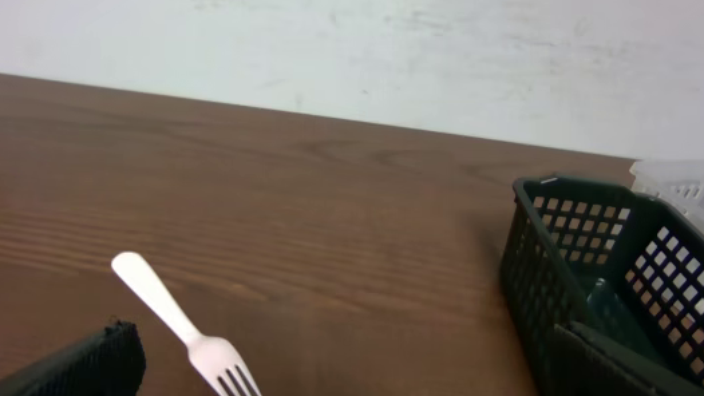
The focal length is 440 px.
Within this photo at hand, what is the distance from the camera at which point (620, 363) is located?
73mm

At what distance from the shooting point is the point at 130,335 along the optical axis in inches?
3.75

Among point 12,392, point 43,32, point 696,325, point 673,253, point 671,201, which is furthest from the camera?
point 43,32

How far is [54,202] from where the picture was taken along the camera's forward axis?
37.1cm

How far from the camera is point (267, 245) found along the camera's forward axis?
1.202 feet

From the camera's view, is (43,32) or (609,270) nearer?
(609,270)

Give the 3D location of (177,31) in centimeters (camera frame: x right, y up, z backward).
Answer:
(-22.3, 21.3, -54.3)

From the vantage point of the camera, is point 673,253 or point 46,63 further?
point 46,63

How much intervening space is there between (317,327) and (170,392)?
10.1 cm

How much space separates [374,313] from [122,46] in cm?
48.5

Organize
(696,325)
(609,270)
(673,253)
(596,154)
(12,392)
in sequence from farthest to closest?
(596,154) > (609,270) > (673,253) > (696,325) > (12,392)

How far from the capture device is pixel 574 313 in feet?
0.768

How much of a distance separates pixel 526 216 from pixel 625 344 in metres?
0.127

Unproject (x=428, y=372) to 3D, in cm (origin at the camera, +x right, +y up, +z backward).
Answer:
(5.0, -11.4, -28.6)

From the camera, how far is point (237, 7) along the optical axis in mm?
524

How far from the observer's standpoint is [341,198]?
44.2 cm

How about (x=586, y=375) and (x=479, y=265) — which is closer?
(x=586, y=375)

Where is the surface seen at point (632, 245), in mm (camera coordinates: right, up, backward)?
(227, -38, -357)

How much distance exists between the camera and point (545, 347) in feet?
0.899

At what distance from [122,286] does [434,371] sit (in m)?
0.225

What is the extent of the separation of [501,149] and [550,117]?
0.271 feet

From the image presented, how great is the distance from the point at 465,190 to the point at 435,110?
0.156 m

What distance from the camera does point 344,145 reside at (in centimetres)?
54.2
